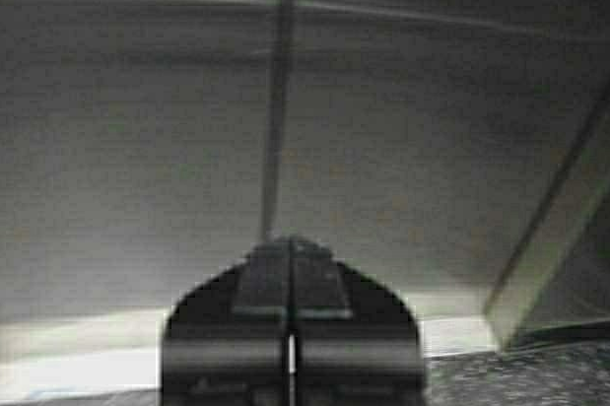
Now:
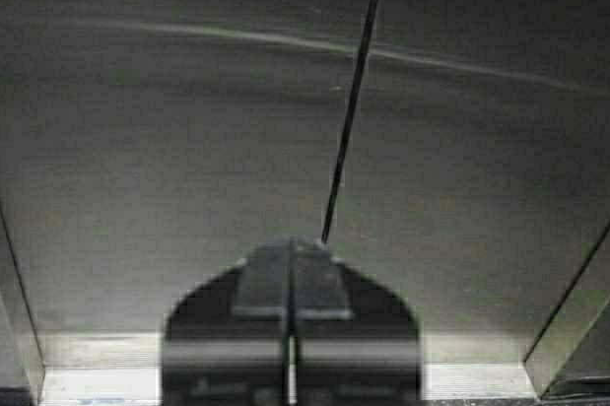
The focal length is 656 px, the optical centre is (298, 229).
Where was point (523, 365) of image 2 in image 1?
[484, 317]
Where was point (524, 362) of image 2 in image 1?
[485, 314]
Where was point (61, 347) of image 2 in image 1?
[6, 338]
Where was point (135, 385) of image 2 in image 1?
[88, 373]
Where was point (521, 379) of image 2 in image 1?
[482, 332]
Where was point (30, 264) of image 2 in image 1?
out of view
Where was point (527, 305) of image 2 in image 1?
[484, 259]
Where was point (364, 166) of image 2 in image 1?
[303, 128]
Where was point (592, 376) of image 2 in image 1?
[553, 324]
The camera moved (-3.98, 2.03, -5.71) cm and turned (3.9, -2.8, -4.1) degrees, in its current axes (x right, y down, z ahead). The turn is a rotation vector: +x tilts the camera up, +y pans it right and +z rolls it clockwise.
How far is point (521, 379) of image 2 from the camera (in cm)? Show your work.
Match in image 1: (482, 332)
Lens distortion: small
Without the rotation = (482, 332) rotated by (-3.9, 2.8, 4.1) degrees = (510, 395)
Parallax in y = 395 - 379 = 16 px
Pixels from centre = 395 - 229 = 166 px
Depth = (focal length · move down - pixels from centre · move ahead) / parallax = (656 · 2.03 - 166 · (-5.71)) / 16 = (1331.68 - (-947.86)) / 16 = 2279.54 / 16 = 142.5 cm
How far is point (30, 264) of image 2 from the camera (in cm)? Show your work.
Match in image 1: out of view, so can't triangulate
Depth by eye ≈ 110.7 cm
